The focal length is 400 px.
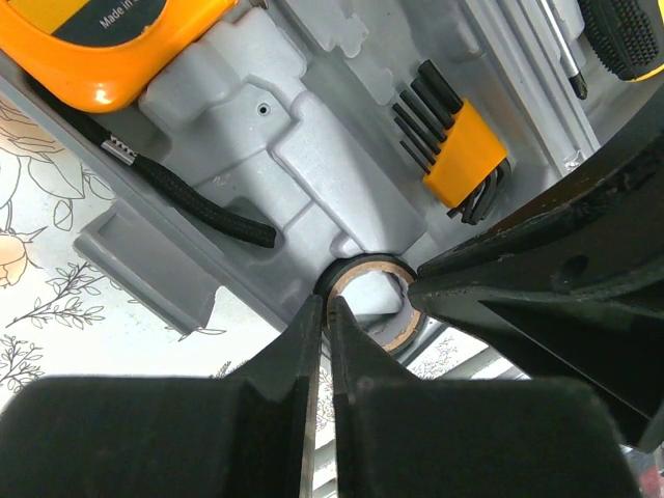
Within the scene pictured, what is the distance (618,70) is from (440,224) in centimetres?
8.9

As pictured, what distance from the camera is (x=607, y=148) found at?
0.091 m

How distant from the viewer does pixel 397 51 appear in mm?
142

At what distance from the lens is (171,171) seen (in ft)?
0.424

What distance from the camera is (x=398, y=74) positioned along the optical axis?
0.472 ft

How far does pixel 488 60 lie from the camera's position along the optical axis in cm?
13.9

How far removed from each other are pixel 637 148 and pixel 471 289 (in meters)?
0.051

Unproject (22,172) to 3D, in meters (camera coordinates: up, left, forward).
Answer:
(0.026, 0.099, 0.126)

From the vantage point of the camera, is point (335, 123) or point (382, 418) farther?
point (335, 123)

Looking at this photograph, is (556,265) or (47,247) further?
(47,247)

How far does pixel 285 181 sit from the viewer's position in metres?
0.140

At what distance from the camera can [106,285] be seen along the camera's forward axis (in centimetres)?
14.4

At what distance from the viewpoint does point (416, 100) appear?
0.479 feet

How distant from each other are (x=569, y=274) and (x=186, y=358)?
0.138 m

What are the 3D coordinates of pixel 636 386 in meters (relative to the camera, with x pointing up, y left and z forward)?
(-0.031, -0.072, 0.095)

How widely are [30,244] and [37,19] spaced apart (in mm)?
71

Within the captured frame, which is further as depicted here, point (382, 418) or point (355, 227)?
point (355, 227)

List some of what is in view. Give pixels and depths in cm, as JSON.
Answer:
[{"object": "grey case", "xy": [311, 135], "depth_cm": 13.1}]
